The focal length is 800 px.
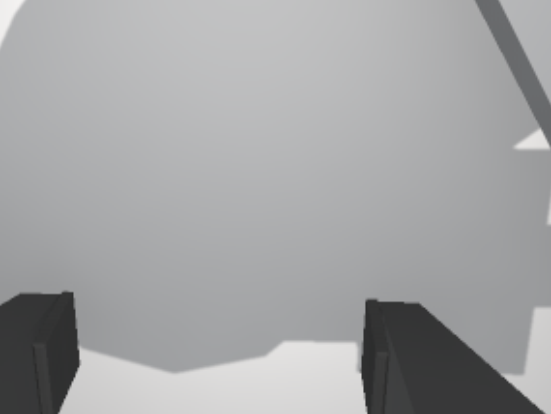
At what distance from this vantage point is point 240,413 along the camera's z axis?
5.73 inches

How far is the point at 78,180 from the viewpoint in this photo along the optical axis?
0.429 feet

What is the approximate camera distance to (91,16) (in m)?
0.12

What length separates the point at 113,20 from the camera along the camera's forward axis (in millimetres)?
122

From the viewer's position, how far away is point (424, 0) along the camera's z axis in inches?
4.79

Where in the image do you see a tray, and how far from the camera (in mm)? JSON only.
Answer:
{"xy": [174, 161], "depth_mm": 130}

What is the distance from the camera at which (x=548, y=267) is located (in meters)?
0.14
